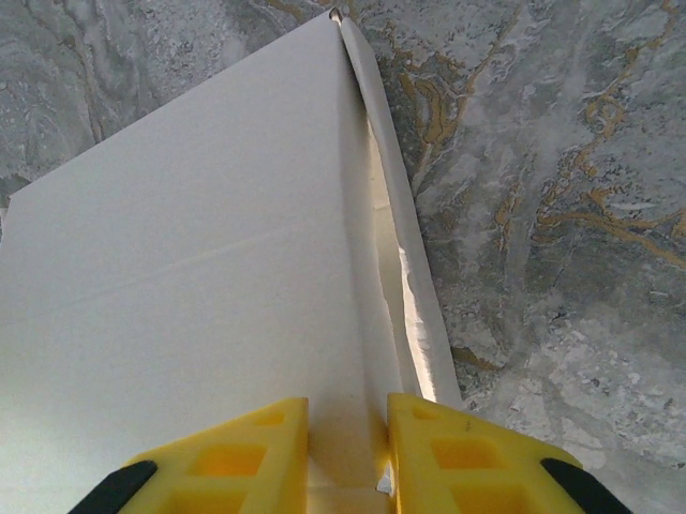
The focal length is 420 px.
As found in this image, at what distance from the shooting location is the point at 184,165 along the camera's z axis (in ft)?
0.459

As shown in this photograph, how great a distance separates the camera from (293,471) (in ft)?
0.228

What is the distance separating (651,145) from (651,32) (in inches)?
1.22

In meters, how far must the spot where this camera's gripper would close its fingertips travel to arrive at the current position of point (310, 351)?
0.017

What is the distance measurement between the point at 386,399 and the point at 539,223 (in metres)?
0.077

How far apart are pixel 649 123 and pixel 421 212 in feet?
0.230

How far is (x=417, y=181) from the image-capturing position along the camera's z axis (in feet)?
0.484

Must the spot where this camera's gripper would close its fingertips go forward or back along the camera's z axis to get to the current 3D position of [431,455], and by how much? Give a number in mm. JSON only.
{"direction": "back", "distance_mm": 28}

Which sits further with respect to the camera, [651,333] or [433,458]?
[651,333]

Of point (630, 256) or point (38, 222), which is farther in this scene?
point (38, 222)

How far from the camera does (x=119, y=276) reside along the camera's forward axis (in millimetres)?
145

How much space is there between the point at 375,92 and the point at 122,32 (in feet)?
0.507

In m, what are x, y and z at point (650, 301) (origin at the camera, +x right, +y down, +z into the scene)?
(0.089, 0.013, 0.120)

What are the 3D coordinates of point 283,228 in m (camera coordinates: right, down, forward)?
(-0.016, -0.008, 0.112)

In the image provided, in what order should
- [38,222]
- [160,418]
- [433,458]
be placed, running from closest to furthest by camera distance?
[433,458], [160,418], [38,222]

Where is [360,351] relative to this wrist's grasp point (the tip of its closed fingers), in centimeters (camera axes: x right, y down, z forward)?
(0.3, -1.4, 0.1)

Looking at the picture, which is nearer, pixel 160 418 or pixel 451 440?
pixel 451 440

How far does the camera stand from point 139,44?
0.201 m

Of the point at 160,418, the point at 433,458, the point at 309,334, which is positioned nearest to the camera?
the point at 433,458

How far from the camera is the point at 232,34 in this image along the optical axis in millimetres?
177

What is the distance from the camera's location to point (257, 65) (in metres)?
0.135

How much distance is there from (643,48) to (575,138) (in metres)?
0.029

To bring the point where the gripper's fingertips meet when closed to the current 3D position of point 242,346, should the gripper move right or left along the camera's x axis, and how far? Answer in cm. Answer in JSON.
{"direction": "left", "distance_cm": 2.8}

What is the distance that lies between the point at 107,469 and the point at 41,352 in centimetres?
6.0

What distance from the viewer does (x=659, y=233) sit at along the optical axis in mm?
118

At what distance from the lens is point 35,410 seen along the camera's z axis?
0.506ft

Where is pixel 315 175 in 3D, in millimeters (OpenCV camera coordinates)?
(-8, -22, 112)
